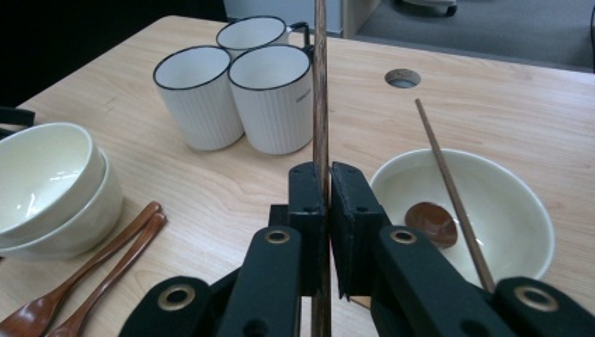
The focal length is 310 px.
Query: How far is the bowl seen at [514, 211] from where the picture was taken (millimeters)? Just the number.
Result: 226
Query: How far from the camera would you say the surface at [246, 298] is (millimeters)? Just the number.
Result: 53
Query: Depth-wise, which is further back, the surface at [547, 204] or the surface at [355, 82]?
Result: surface at [355, 82]
Query: Find which of the surface at [453, 159] and the surface at [518, 134] lies farther from the camera.
Result: surface at [518, 134]
